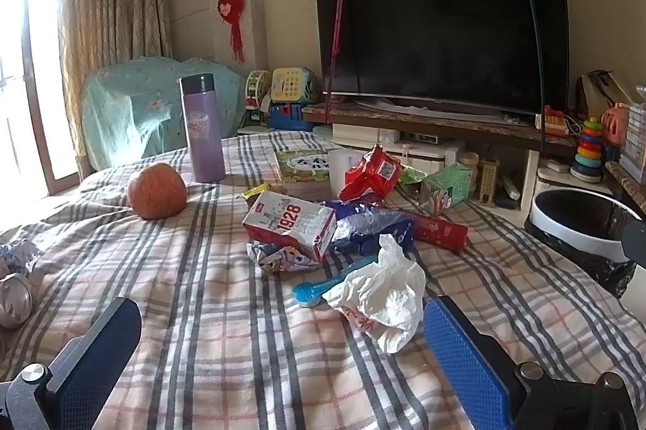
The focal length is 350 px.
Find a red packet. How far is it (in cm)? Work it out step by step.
Location: (370, 172)
Opposite edges: (350, 200), (392, 158)
Size in pixels = sqrt((392 - 350)^2 + (200 - 158)^2) = 59 px
Real size: about 7.0 cm
Depth = focal length * real size / size in pixels = 350 * 7.0 / 59 = 41.5 cm
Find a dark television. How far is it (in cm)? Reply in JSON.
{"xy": [439, 28], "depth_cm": 123.6}
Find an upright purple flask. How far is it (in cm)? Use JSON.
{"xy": [201, 128], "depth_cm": 58.9}
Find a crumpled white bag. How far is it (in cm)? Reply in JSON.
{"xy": [384, 293], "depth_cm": 24.0}
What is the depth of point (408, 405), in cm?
19.0
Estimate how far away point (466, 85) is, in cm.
126.1
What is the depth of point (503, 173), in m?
1.31
